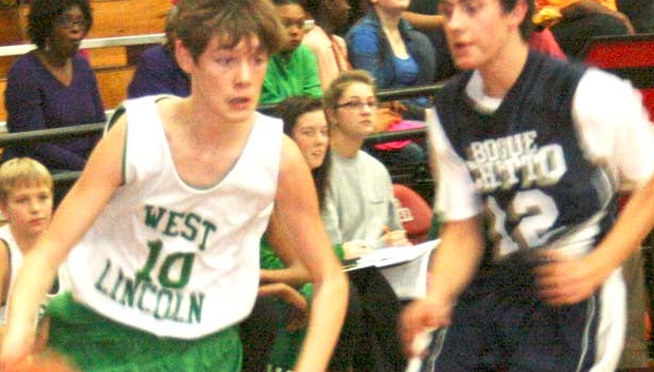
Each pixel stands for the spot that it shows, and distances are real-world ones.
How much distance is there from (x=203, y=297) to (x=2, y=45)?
784 centimetres

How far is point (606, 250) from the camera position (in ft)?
18.3

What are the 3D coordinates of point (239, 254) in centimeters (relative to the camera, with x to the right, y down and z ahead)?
(-21, 16, 587)

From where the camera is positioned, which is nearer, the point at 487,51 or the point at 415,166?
the point at 487,51

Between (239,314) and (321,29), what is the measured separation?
6481mm

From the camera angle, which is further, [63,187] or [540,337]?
[63,187]

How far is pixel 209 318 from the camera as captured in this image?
228 inches

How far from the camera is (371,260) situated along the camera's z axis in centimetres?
933

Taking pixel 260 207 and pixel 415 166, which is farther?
pixel 415 166

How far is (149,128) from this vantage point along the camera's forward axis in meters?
5.57

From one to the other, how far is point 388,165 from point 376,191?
1.85 metres

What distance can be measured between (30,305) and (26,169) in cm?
327

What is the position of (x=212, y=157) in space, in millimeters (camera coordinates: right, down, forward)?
(-264, -65, 5651)

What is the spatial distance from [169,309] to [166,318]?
0.8 inches

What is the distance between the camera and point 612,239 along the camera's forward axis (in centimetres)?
560

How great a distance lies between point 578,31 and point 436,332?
26.5ft

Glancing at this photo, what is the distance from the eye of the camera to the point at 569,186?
571 cm

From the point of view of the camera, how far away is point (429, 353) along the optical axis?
19.4 feet

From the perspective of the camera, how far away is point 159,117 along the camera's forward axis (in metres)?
5.63

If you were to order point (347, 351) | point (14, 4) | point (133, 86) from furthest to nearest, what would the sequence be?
1. point (14, 4)
2. point (133, 86)
3. point (347, 351)

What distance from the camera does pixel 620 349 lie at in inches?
229

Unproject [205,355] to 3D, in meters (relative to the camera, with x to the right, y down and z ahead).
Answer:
(-0.29, 0.40, 5.83)

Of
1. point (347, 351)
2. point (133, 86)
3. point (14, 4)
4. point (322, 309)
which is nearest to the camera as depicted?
point (322, 309)
